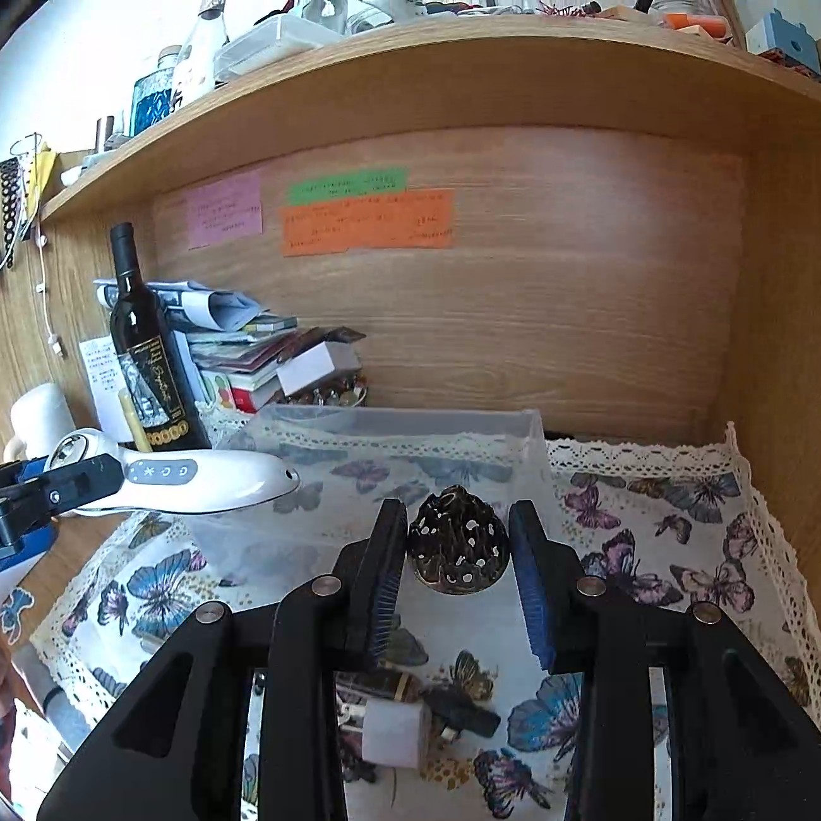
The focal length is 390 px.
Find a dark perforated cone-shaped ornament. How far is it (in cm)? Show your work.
Location: (459, 544)
Opposite edges: (437, 494), (476, 592)
Span in pixels = √((476 − 437)² + (592 − 494)²) = 105 px
True span ≈ 3.2 cm
Depth = focal length × true span ÷ span in pixels = 390 × 3.2 ÷ 105 = 11.9 cm
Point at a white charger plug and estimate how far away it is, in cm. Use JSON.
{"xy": [396, 733], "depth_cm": 13.7}
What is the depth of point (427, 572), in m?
0.109
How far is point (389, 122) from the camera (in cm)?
29.2
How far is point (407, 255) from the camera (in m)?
0.390
